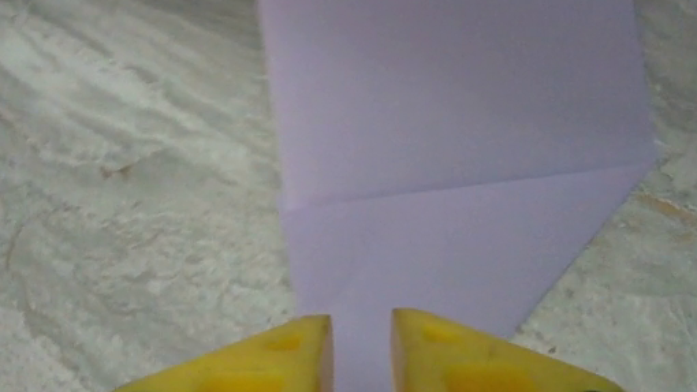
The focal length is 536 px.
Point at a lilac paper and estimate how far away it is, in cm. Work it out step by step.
Pixel: (444, 12)
Endpoints: (279, 147), (647, 101)
Span in pixels = sqrt((647 - 279)^2 + (147 - 101)^2) = 371 px
Physical span ≈ 10.2 cm
Depth = focal length * physical span / span in pixels = 536 * 10.2 / 371 = 14.7 cm
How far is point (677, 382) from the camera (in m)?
0.13
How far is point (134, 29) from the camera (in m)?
0.18
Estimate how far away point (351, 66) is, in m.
0.16
